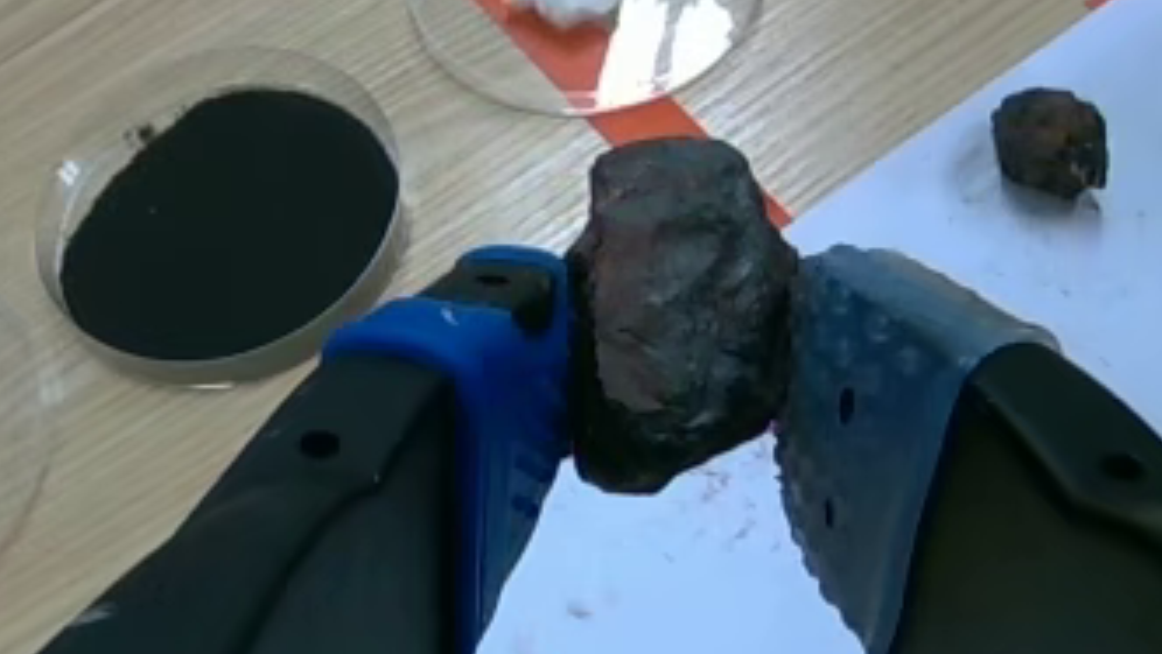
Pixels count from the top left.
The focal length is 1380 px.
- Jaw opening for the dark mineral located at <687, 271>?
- Maybe 2.1 centimetres.
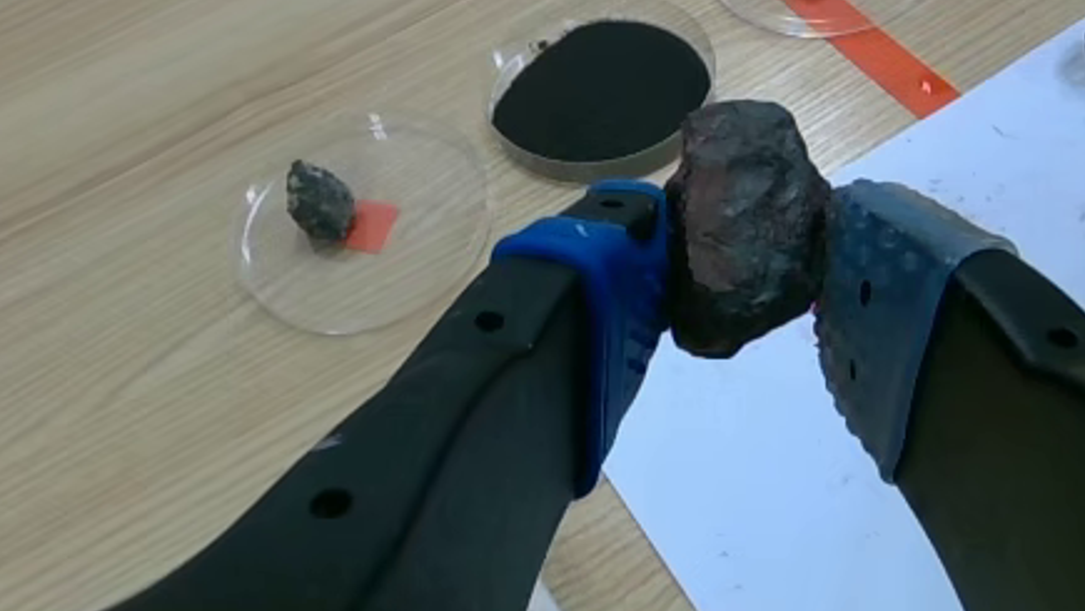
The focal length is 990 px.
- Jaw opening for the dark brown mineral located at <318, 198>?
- Maybe 2.1 centimetres.
